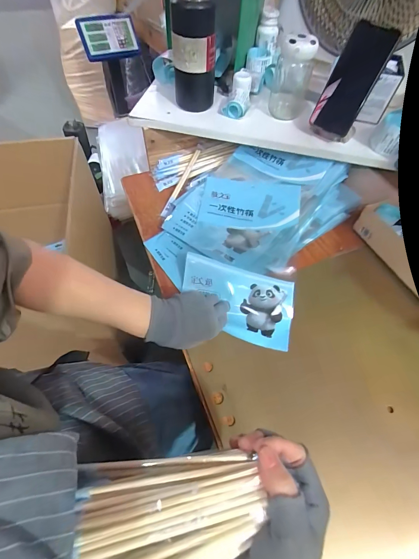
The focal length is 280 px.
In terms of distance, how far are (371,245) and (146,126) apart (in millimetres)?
528

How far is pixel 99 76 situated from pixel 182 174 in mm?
1201

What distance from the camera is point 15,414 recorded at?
195 mm

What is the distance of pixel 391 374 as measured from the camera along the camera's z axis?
0.57 m

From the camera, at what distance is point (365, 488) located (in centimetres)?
49.3

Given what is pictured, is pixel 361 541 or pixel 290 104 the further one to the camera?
pixel 290 104

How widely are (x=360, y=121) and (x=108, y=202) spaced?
71.2 centimetres

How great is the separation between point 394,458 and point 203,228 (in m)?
0.56

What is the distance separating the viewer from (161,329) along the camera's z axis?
14.98 inches

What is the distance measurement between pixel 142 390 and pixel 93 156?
36.92 inches

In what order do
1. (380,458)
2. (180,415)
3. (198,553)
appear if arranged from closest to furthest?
1. (198,553)
2. (180,415)
3. (380,458)

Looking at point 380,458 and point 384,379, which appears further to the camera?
point 384,379

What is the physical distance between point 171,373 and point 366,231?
1.545 ft

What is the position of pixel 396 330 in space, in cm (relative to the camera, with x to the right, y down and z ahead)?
(38.3, 10.4, 56.4)

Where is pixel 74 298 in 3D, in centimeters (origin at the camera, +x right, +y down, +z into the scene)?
(-16.4, 2.3, 33.4)

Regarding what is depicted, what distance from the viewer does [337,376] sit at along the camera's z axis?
1.969ft

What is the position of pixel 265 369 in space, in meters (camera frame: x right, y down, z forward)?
(0.131, 0.209, 0.642)

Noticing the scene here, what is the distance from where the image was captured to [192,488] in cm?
22.4

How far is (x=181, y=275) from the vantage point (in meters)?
0.51

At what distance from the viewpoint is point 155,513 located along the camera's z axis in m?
0.21

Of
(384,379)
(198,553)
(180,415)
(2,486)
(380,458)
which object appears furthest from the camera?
(384,379)

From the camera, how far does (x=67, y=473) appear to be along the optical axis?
19.1 centimetres

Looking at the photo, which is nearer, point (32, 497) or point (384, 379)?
point (32, 497)
